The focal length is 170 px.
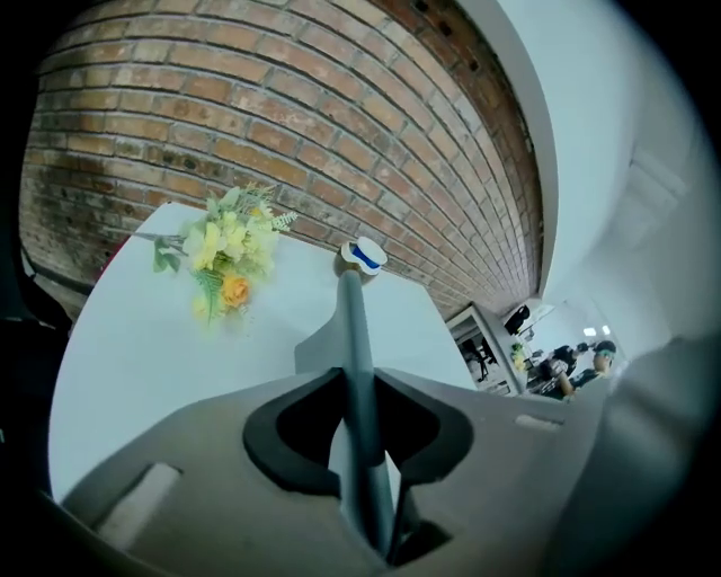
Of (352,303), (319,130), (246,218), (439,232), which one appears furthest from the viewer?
(439,232)

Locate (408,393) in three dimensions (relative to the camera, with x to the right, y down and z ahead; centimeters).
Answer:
(2.5, 5.3, 7.2)

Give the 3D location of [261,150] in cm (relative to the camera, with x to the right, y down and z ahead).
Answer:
(-20.7, -29.9, 29.0)

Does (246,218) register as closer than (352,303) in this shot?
No

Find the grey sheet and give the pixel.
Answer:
(352, 339)

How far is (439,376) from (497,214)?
2.362ft

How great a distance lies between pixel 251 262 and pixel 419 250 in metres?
0.608

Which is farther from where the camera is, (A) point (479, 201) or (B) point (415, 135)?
(A) point (479, 201)

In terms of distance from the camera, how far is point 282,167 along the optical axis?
0.333 meters

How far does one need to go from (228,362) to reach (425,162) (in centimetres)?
59.2

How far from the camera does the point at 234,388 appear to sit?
14.0 cm

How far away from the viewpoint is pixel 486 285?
1.100 metres

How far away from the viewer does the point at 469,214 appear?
1.855 ft

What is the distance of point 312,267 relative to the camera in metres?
0.339

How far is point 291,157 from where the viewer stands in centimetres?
32.2

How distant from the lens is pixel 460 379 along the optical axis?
0.393 m

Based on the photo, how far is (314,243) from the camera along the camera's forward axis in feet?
1.706

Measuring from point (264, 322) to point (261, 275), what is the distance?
0.078m
